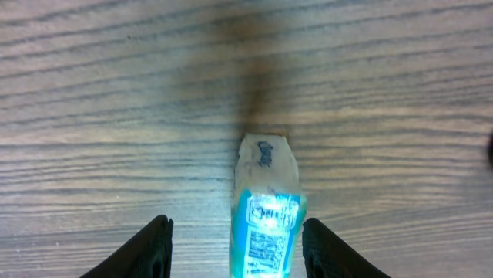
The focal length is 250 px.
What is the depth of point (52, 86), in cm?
12.2
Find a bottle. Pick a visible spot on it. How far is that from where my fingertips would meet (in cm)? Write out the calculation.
Where the fingertips would meet: pixel (243, 230), depth ≈ 9.5 cm
Bottle: pixel (269, 200), depth ≈ 8.5 cm
Ahead = object depth - fingertip depth = 8.5 - 9.5 = -1.0 cm
Right of the fingertips ≈ 0.9 cm
Down from the fingertips ≈ -1.4 cm
Total distance = √(ahead² + right² + down²) = √((-1.0)² + 0.9² + (-1.4)²) = 1.9 cm
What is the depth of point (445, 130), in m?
0.139
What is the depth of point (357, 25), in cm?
11.5
